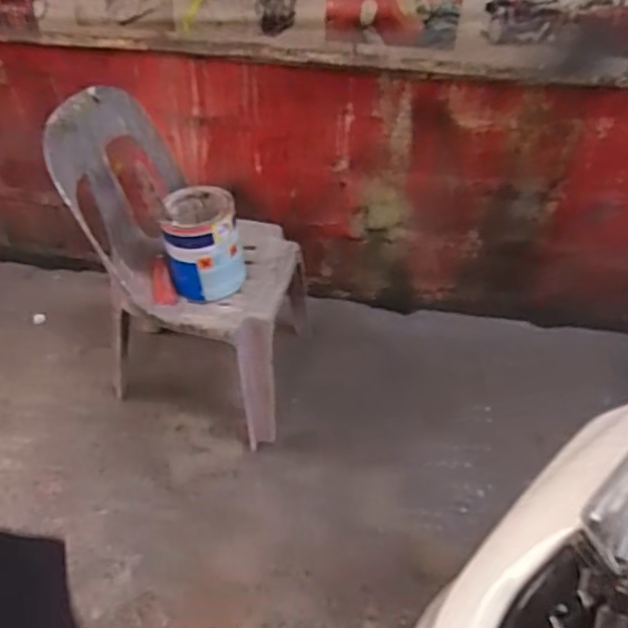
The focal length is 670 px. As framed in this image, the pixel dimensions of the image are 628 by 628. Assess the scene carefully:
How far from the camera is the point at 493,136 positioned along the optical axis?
1.992m

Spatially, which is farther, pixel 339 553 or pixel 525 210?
pixel 525 210

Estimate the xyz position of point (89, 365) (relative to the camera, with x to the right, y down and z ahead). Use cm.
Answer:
(-64.8, 14.9, 192.9)

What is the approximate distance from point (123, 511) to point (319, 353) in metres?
0.692

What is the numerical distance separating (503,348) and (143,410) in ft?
3.464

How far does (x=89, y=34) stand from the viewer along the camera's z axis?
73.50 inches

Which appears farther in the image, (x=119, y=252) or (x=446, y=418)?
(x=446, y=418)

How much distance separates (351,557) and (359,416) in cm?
43.2

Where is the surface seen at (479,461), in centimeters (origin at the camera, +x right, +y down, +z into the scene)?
(41.9, 37.6, 169.6)

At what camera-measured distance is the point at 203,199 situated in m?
1.510

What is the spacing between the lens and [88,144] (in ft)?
4.710

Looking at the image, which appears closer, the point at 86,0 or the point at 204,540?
the point at 204,540

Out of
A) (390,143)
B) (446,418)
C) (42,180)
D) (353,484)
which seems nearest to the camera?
(353,484)

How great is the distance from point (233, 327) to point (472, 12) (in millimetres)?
983

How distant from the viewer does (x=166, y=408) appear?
1815mm

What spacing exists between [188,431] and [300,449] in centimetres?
30.2

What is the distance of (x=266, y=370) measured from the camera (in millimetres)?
1637

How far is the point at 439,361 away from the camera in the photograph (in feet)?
6.427

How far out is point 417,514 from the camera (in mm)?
1589

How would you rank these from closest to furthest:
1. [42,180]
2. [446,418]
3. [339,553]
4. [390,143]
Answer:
1. [339,553]
2. [446,418]
3. [390,143]
4. [42,180]

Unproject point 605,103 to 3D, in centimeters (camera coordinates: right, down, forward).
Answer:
(83.6, -60.3, 191.5)

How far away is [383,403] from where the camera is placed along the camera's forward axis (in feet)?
6.059

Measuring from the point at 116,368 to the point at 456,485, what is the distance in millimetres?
976
